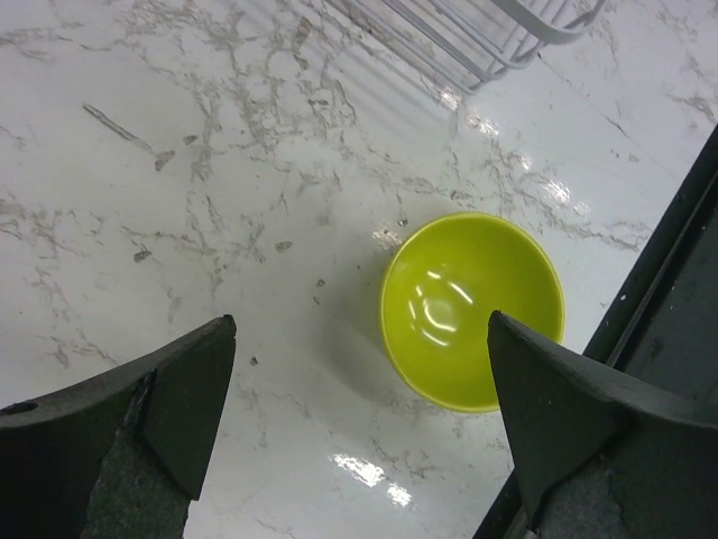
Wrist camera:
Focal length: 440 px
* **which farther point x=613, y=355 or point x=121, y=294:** point x=613, y=355
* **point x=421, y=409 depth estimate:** 29.2 cm
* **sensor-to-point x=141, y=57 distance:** 27.8 cm
